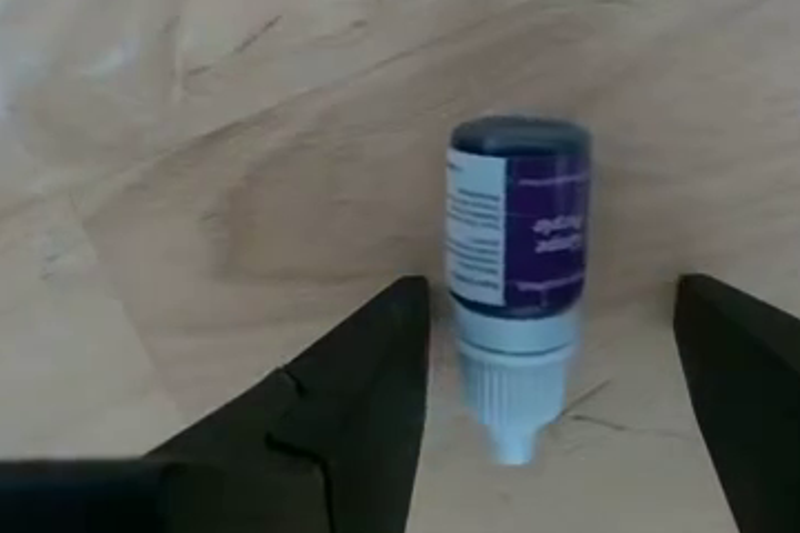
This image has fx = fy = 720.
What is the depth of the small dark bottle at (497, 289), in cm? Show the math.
Actual size ≈ 1.9 cm
Endpoints: (450, 288), (581, 292)
Size in pixels = √((581 − 450)² + (292 − 288)²) = 131 px
Depth = focal length × actual size ÷ size in pixels = 720 × 1.9 ÷ 131 = 10.4 cm
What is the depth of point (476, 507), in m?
0.12
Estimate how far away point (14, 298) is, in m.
0.12
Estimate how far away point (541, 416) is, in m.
0.11
